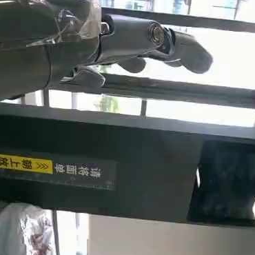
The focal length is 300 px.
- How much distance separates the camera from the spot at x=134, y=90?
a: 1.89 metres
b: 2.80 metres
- a
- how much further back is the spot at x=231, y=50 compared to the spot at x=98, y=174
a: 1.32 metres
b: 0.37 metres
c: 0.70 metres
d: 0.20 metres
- a
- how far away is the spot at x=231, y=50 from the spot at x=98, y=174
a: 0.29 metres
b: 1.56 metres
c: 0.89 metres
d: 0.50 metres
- b
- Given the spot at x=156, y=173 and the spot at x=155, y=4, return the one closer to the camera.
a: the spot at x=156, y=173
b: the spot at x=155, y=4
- a
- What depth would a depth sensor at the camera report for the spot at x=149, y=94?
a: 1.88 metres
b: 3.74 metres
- a
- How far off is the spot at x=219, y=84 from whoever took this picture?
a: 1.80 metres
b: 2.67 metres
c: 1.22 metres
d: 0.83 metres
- a
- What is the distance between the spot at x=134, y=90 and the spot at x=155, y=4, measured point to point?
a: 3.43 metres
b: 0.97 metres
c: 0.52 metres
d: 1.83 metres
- c
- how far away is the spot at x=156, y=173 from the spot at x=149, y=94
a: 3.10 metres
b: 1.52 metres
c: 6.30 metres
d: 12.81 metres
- b
